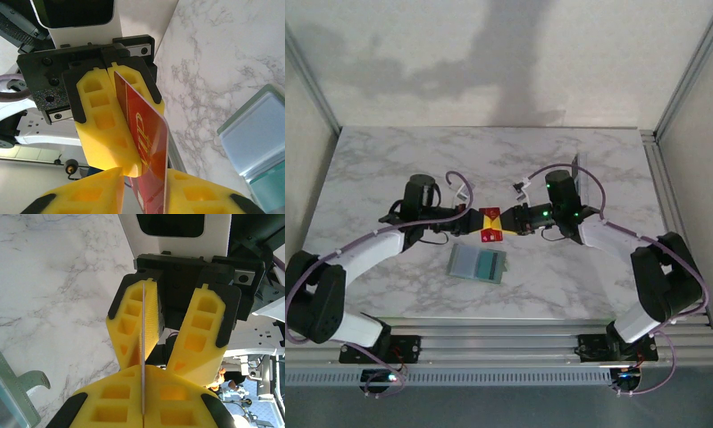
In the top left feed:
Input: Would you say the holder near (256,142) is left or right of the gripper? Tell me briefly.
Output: Right, as far as I can tell.
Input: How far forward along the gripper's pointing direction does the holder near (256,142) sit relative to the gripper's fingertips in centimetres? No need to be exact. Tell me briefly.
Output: 11 cm along the approach axis.
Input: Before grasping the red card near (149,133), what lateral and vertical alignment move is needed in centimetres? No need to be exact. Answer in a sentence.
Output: 0 cm right and 3 cm up should do it.
